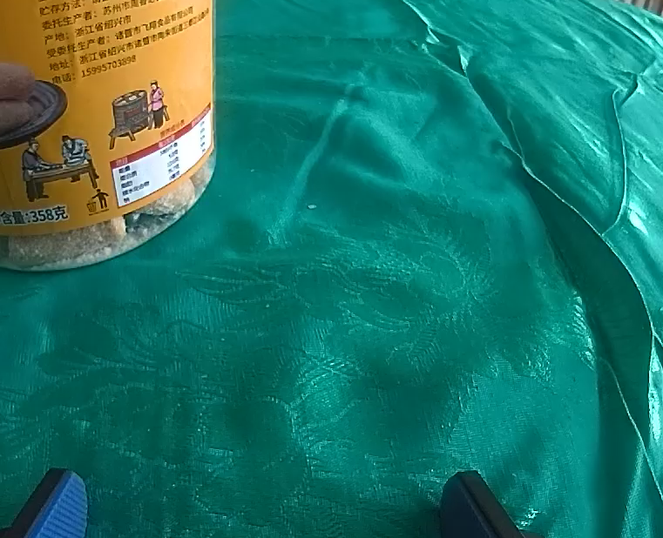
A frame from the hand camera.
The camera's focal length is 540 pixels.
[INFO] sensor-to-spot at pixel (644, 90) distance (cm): 32.5
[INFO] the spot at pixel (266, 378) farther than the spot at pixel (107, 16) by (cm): 2.4
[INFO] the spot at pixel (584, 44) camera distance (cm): 37.4
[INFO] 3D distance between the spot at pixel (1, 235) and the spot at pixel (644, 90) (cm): 39.2
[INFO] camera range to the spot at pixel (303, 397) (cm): 13.4
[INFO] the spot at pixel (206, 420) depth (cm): 12.6
